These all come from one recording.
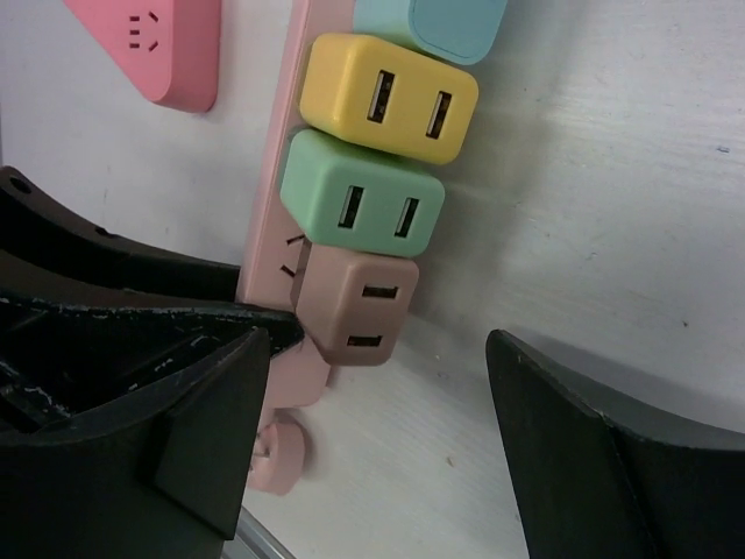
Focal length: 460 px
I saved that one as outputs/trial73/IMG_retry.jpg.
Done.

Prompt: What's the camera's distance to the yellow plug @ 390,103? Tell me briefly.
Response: The yellow plug @ 390,103 sits about 11.8 cm away.

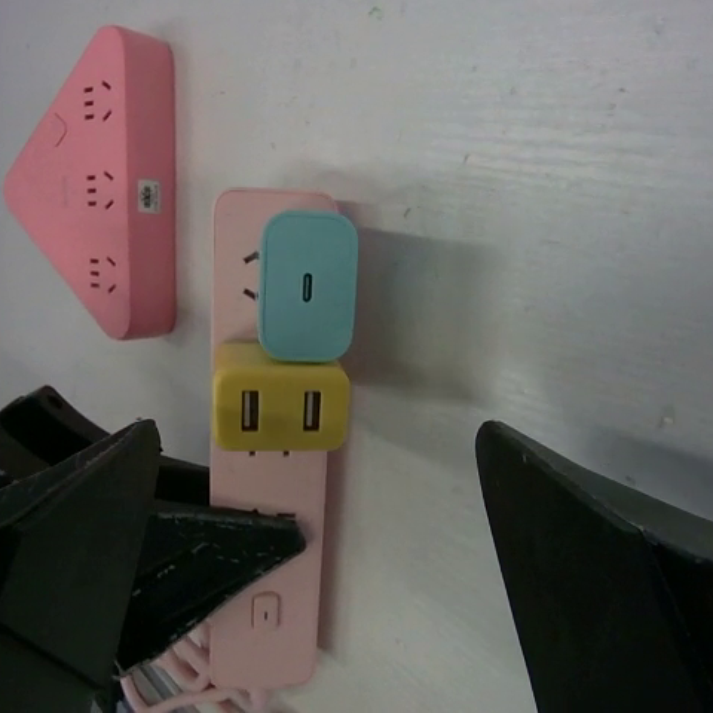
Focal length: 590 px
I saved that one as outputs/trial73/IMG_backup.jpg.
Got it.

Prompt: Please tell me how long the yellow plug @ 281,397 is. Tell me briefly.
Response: 4.0 cm.

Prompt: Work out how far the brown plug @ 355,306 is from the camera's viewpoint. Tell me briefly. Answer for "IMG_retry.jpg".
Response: Looks like 13.8 cm.

